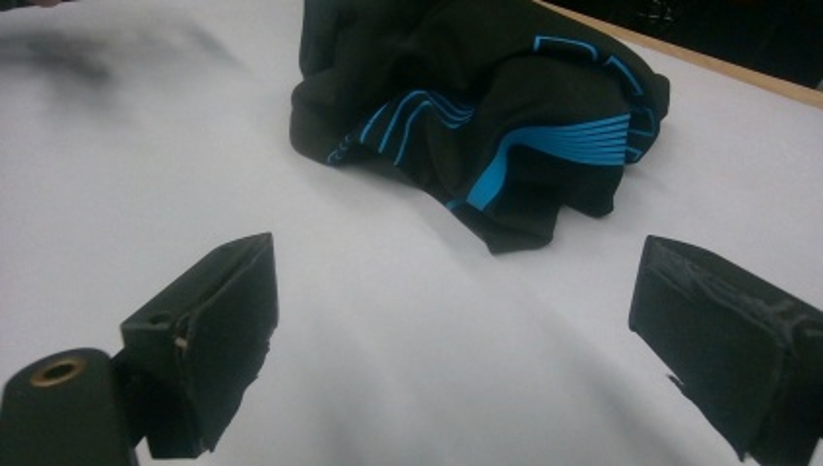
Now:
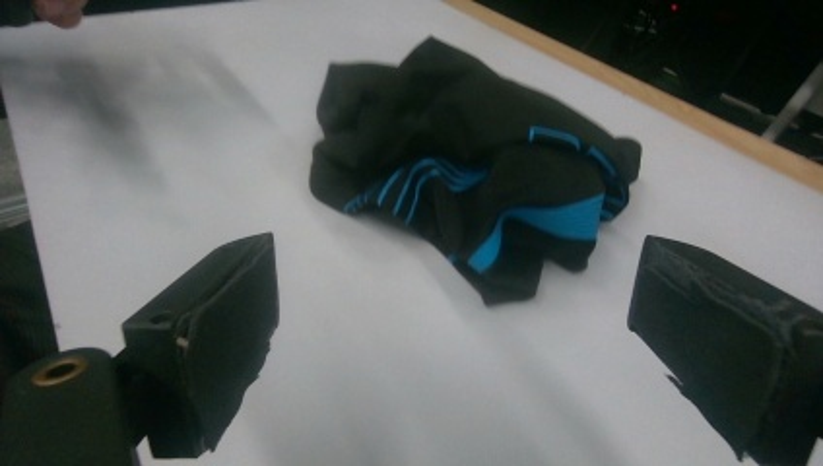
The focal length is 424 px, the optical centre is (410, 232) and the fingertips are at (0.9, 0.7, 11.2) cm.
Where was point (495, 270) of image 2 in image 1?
[499, 205]
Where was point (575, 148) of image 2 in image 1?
[591, 56]
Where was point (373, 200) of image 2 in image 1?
[356, 138]
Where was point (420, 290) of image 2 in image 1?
[413, 239]
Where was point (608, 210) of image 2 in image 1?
[634, 147]
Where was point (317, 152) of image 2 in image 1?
[296, 97]
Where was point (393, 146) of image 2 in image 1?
[376, 74]
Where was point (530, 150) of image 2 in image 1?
[537, 62]
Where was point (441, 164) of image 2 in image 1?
[435, 97]
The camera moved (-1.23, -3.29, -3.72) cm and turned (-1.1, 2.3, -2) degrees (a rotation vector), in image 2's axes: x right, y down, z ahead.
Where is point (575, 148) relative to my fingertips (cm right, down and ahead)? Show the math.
Same point in image 1: (591, 56)
Lens distortion: small
Without the rotation = (591, 56) rotated by (1.1, -2.3, 2) degrees = (579, 55)
Parallax in y = 55 - 148 = -93 px
Pixels from centre = 55 - 232 = -177 px
Depth = (focal length × move down - pixels from centre × move ahead) / parallax = (424 × (-3.29) - (-177) × (-3.72)) / (-93) = (-1394.96 - 658.44) / (-93) = -2053.4 / (-93) = 22.1 cm
Right of the camera = (x - centre x) × depth / focal length = (575 - 410) × 22.1 / 424 = 8.6 cm
Down from the camera = (y - centre y) × depth / focal length = (148 - 232) × 22.1 / 424 = -4.4 cm
From the fingertips = (right, down, depth) - fingertips = (8.6, -4.4, 22.1) - (0.9, 0.7, 11.2) = (7.7, -5.1, 10.9) cm
Between the fingers? no
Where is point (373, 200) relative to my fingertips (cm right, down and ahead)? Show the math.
Same point in image 1: (356, 138)
Lens distortion: small
Without the rotation = (356, 138) rotated by (1.1, -2.3, 2) degrees = (342, 127)
Parallax in y = 127 - 200 = -73 px
Pixels from centre = 127 - 232 = -105 px
Depth = (focal length × move down - pixels from centre × move ahead) / parallax = (424 × (-3.29) - (-105) × (-3.72)) / (-73) = (-1394.96 - 390.6) / (-73) = -1785.56 / (-73) = 24.5 cm
Right of the camera = (x - centre x) × depth / focal length = (373 - 410) × 24.5 / 424 = -2.1 cm
Down from the camera = (y - centre y) × depth / focal length = (200 - 232) × 24.5 / 424 = -1.8 cm
From the fingertips = (right, down, depth) - fingertips = (-2.1, -1.8, 24.5) - (0.9, 0.7, 11.2) = (-3.0, -2.5, 13.3) cm
Between the fingers? no
